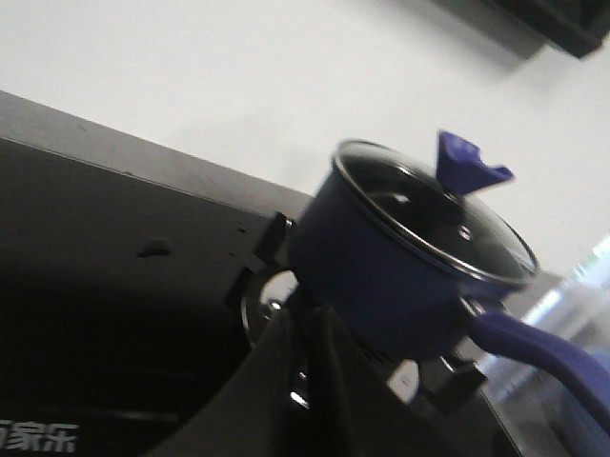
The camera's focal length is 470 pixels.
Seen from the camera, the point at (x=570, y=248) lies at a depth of 81.5 cm.
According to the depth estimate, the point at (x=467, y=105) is 60.5 cm from the camera.
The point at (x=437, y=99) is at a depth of 59.1 cm.
